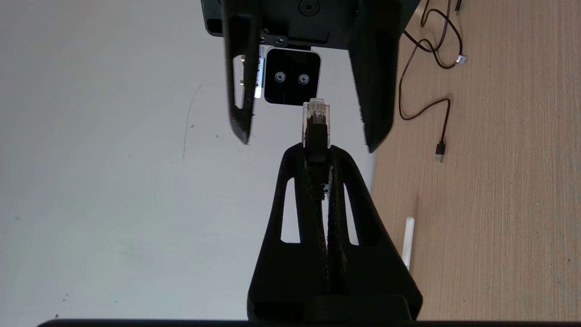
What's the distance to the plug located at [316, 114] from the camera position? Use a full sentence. The plug located at [316, 114] is at a depth of 0.120 metres.
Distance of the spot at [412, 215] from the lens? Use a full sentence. The scene depth at the spot at [412, 215] is 0.476 metres.
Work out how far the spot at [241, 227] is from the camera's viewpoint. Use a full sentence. The distance from the camera to the spot at [241, 227] is 0.540 metres.
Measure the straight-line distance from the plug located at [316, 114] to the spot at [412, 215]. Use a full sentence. The spot at [412, 215] lies at a distance from the plug located at [316, 114] of about 0.414 metres.
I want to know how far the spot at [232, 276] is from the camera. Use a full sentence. The z-distance from the camera to the spot at [232, 276] is 0.523 metres.
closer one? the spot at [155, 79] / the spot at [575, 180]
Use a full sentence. Of the two, the spot at [155, 79] and the spot at [575, 180], the one nearest the camera is the spot at [575, 180].
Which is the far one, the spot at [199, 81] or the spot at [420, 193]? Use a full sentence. Comparing how far the spot at [199, 81] and the spot at [420, 193] are from the camera, the farther is the spot at [199, 81].
